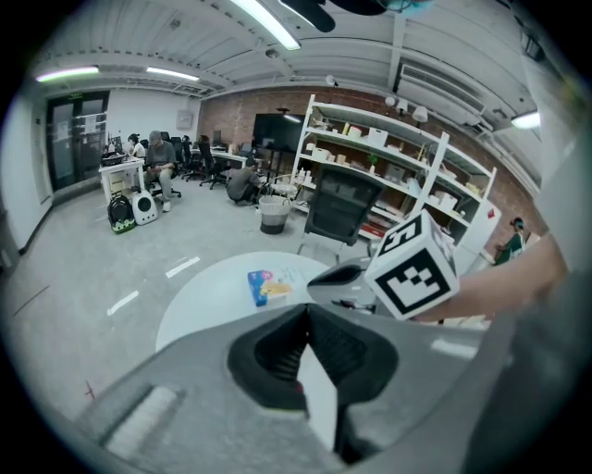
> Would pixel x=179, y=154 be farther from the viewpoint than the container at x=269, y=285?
Yes.
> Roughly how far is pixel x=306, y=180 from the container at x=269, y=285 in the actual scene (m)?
2.110 meters or so.
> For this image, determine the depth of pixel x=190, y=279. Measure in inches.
About 36.1 inches.
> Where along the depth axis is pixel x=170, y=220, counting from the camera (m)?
That's 1.404 meters.
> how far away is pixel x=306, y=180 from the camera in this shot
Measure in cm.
Approximately 217.5 centimeters.
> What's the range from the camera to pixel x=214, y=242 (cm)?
About 135.1 centimeters.
